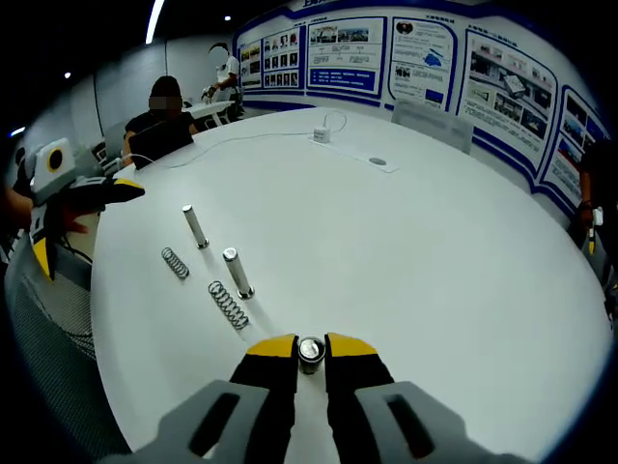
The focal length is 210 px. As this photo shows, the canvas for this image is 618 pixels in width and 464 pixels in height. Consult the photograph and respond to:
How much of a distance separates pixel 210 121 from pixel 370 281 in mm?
2485

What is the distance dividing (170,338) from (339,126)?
757 mm

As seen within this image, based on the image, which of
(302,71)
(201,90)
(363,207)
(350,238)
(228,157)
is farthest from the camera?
(201,90)

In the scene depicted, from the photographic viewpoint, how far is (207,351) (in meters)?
0.138

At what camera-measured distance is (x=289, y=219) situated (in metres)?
0.263

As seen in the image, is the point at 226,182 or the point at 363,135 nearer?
the point at 226,182

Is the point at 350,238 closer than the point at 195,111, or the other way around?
the point at 350,238

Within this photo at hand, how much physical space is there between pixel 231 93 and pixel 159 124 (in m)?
2.154

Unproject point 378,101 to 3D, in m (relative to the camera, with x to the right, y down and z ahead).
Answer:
(0.721, -1.524, 1.778)

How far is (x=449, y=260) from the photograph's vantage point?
0.218 meters

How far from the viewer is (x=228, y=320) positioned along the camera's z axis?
0.532 feet

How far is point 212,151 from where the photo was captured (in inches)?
18.58

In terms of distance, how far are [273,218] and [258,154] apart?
0.830 feet

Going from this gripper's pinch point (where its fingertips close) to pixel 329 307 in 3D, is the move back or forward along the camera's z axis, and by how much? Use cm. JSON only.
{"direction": "forward", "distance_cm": 5.1}

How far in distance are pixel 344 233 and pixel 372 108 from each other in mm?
2295

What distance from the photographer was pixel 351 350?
8.1 centimetres

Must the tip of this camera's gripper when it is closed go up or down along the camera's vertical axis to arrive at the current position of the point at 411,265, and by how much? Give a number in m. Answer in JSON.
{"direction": "up", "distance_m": 0.032}

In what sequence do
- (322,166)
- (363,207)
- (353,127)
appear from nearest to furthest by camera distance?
(363,207)
(322,166)
(353,127)

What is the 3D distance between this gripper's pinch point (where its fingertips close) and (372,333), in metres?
0.061

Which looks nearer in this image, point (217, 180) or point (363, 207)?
point (363, 207)

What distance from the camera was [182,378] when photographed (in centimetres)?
11.5

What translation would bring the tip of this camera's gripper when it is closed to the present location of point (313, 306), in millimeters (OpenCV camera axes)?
(-3, 0, 51)

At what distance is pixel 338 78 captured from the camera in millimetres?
1913

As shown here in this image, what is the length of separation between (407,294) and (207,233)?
0.819 ft

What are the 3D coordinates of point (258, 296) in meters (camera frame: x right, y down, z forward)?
(-0.052, 0.054, 0.182)

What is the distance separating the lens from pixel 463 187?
1.248ft

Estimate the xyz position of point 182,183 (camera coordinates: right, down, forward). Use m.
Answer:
(-0.270, -0.116, 0.345)
